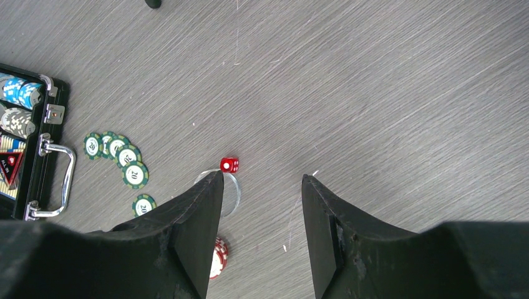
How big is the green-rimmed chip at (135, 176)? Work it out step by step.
True span ~ 3.9 cm
Edge pixels: (129, 162), (141, 187)
Span in the image = sqrt((141 - 129)**2 + (187 - 162)**2) = 28 px
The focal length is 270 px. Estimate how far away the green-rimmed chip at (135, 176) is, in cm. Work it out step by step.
Distance = focal length * true span / span in the image = 270 * 3.9 / 28 = 37.6 cm
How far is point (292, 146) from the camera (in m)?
0.320
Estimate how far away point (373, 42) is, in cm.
29.3
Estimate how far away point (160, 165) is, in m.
0.369
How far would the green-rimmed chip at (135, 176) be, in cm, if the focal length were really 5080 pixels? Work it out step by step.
Distance = focal length * true span / span in the image = 5080 * 3.9 / 28 = 707.6 cm
